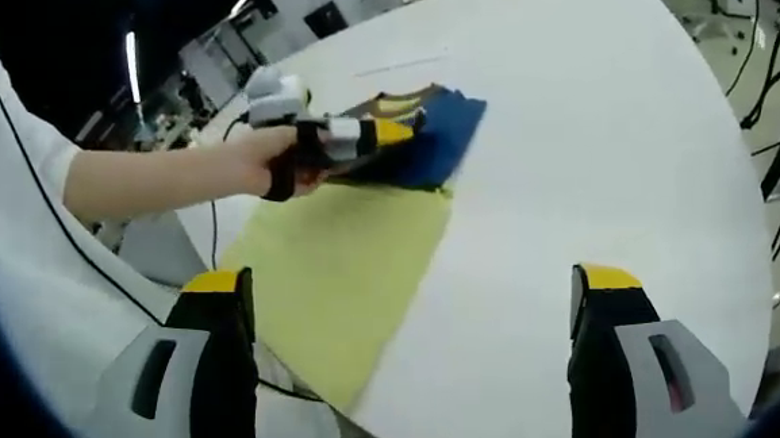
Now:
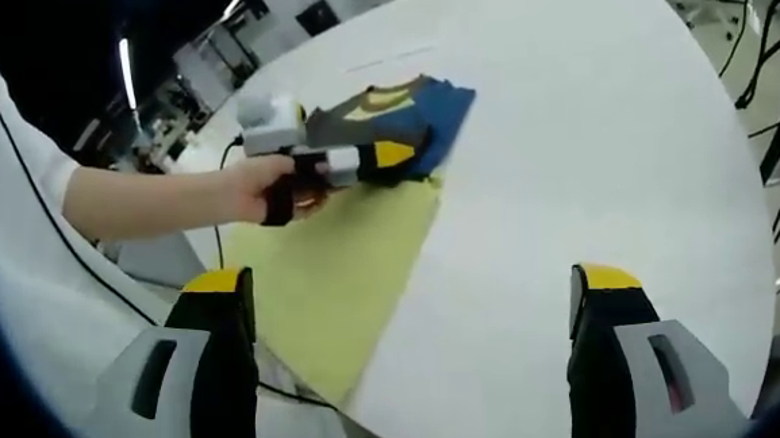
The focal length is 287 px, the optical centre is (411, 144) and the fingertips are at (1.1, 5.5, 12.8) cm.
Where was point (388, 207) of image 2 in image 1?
[400, 213]
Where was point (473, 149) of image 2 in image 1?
[484, 158]
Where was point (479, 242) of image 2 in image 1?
[489, 252]
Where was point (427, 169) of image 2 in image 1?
[439, 180]
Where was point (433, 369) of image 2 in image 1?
[440, 375]
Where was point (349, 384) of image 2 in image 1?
[356, 389]
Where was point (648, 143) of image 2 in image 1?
[654, 159]
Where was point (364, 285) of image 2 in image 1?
[373, 290]
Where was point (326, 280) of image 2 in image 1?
[333, 282]
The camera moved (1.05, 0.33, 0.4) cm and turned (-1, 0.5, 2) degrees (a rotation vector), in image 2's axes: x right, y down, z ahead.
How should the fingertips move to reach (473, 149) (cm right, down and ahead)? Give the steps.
In image 1: (484, 158)
Lens distortion: small
Corrected for the turn = (484, 158) rotated by (1, -0.5, -2) degrees = (482, 150)
Parallax in x = 482 − 473 = 9 px, too small to triangulate
Estimated depth ≈ 30.4 cm
Right of the camera = (x − centre x) × depth ÷ focal length = (473 − 411) × 30.4 ÷ 287 = 6.6 cm
Down from the camera = (y − centre y) × depth ÷ focal length = (149 − 144) × 30.4 ÷ 287 = 0.5 cm
Offset = (right, down, depth) − fingertips = (6.6, 0.5, 30.4) − (1.1, 5.5, 12.8) = (5.5, -5.0, 17.6) cm
Between the fingers? no
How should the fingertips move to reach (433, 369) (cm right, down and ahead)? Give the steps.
In image 1: (440, 375)
Lens distortion: too large to triangulate
Estimated depth ≈ 16.0 cm
Right of the camera ≈ 1.6 cm
Down from the camera ≈ 16.3 cm
Offset = (right, down, depth) − fingertips = (1.6, 16.3, 16.0) − (1.1, 5.5, 12.8) = (0.5, 10.8, 3.2) cm
Between the fingers? no
